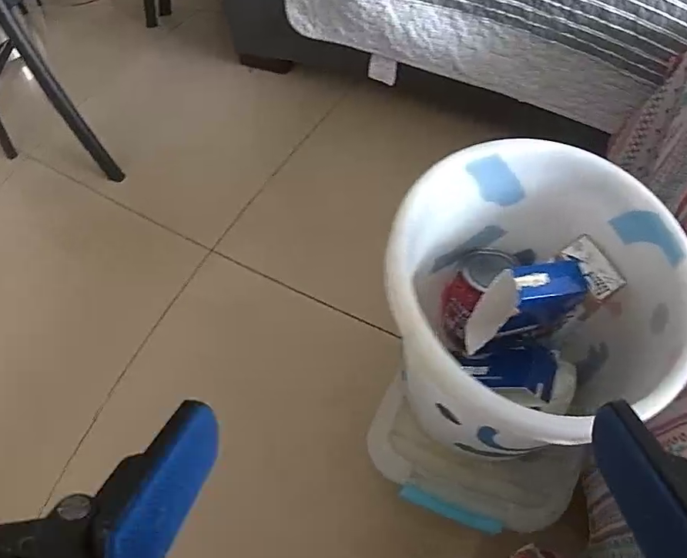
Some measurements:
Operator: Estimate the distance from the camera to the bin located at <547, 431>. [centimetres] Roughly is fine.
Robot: Close to 19 centimeters.
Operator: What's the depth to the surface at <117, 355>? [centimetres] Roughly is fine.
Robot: I'd estimate 57 centimeters.
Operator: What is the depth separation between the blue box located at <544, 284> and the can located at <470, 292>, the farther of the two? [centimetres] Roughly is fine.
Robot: That's about 7 centimeters.
